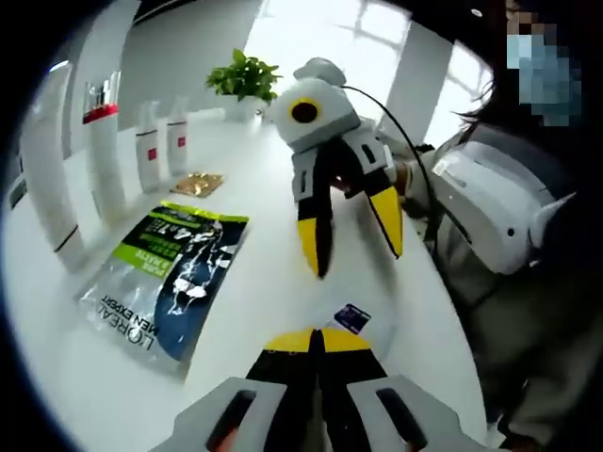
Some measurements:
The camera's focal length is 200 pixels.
Find the distance between the spot at pixel x=256, y=87 and the camera. Report lengths in millimeters. Roughly 709 millimeters from the viewpoint.
Please compute the straight-line distance between the spot at pixel x=424, y=88 and the spot at pixel x=256, y=87. Report lengths in millimeters. That's roughly 2195 millimeters.
What is the distance between the spot at pixel x=275, y=171 and the spot at pixel x=248, y=154, measured point to point in millimeters? I'd say 105 millimeters.
What's the camera's distance to the spot at pixel x=248, y=154 in millimeters? Depth: 379 millimeters.
Which one's further back, the spot at pixel x=252, y=237 or the spot at pixel x=424, y=88? The spot at pixel x=424, y=88, by depth.
How far into the scene is the spot at pixel x=390, y=222, counting from the camera in millimeters? Depth: 142 millimeters.
Calculate the distance from the spot at pixel x=252, y=237 to the spot at pixel x=156, y=300. Report lengths in millimeters. Around 106 millimeters, point to point.
Please report the distance between the lens and the spot at pixel x=156, y=300. Report lengths in millimeters. It's roughly 103 millimeters from the lens.
